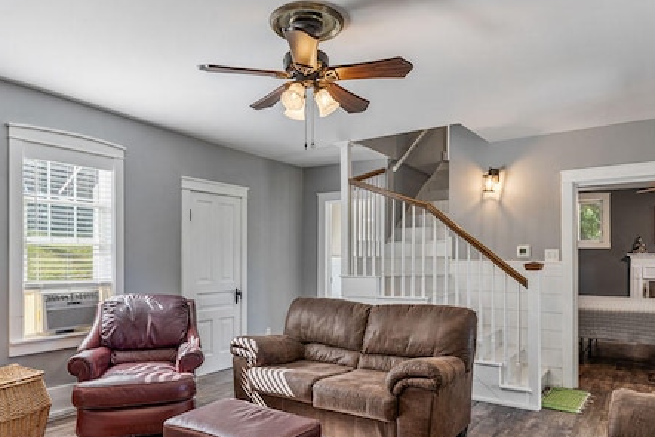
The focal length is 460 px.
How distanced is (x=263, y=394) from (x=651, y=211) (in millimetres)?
7501

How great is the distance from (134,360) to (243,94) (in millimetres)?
2300

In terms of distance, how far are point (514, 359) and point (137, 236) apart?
3.79 metres

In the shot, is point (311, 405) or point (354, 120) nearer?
point (311, 405)

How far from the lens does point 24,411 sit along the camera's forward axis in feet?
9.59

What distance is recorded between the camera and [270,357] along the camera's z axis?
11.4 feet

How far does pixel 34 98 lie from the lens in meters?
3.67

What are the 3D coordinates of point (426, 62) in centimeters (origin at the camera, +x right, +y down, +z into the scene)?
(66, -104, 317)

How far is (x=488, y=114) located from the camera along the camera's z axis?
4281mm

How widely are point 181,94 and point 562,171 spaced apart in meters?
3.74

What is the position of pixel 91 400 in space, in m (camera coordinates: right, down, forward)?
(-1.57, 1.22, 2.95)

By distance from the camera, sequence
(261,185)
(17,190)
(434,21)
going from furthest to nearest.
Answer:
(261,185) > (17,190) > (434,21)

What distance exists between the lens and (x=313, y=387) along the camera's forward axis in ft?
9.87

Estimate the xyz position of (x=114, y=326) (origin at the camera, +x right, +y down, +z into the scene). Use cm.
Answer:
(-170, 87, 359)

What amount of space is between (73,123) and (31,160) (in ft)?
1.63

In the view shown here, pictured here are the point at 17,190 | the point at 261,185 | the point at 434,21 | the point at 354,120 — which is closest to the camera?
the point at 434,21

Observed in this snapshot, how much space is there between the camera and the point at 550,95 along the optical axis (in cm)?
376

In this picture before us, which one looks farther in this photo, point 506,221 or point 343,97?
point 506,221

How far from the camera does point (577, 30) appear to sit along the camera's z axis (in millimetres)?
2716

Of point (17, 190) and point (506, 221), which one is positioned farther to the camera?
point (506, 221)

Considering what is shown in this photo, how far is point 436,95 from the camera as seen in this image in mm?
3789

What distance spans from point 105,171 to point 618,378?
5.56m

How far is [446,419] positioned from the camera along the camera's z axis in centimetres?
284
